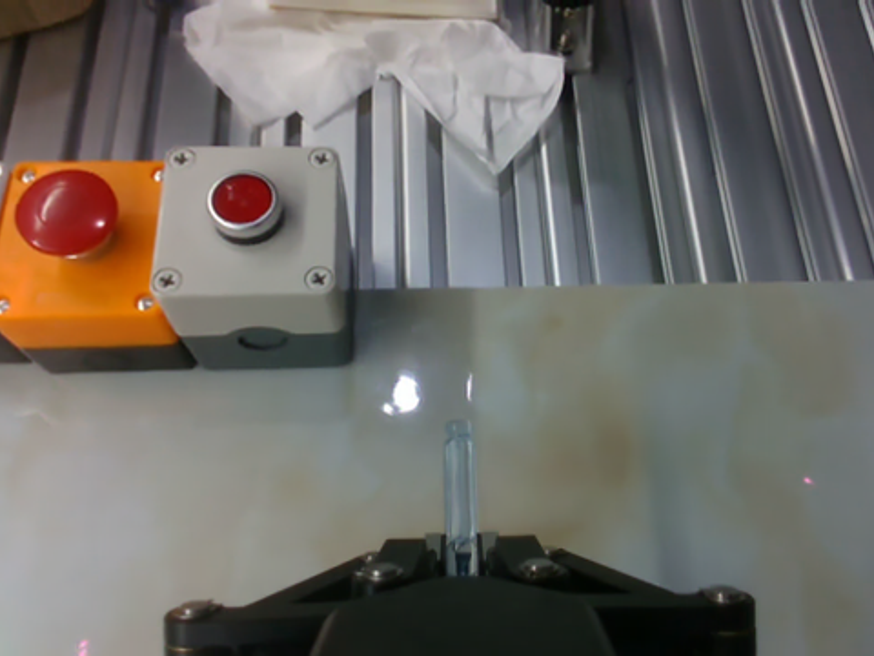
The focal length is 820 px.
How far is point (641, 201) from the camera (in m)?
0.463
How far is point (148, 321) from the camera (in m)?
0.352
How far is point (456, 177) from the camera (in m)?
0.462
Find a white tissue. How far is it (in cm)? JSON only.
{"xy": [290, 61], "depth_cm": 47.8}
